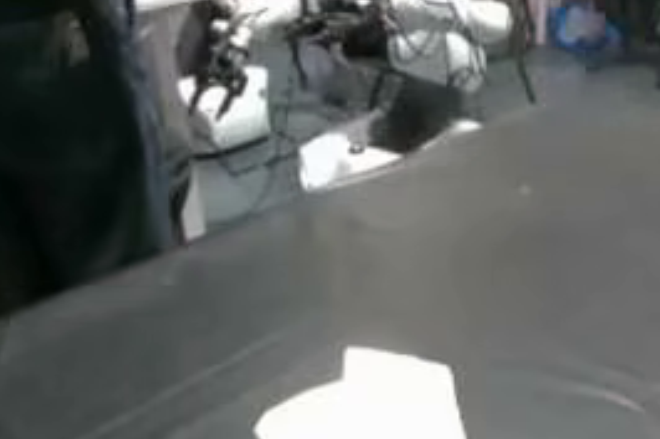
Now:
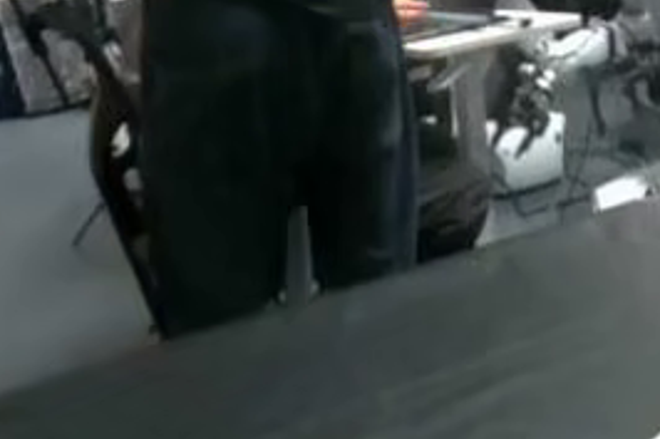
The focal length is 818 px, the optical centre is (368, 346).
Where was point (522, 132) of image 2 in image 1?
[221, 92]
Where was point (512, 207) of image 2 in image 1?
[221, 166]
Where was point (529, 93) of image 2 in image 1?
[224, 51]
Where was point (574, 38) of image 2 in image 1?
out of view
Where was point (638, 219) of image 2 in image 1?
[335, 210]
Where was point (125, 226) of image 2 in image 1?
out of view
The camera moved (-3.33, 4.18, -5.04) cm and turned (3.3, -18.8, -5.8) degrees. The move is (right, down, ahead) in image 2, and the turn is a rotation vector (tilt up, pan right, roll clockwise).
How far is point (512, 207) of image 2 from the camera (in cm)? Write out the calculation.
In image 1: (221, 166)
Lens distortion: small
With the camera's turn undone = (221, 166) rotated by (-3.3, 18.8, 5.8) degrees = (508, 215)
Parallax in y = 215 − 207 = 8 px, too small to triangulate
Estimated depth ≈ 288.3 cm
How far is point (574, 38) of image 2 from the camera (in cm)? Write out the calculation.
In image 1: out of view, so can't triangulate
Estimated depth ≈ 207.5 cm
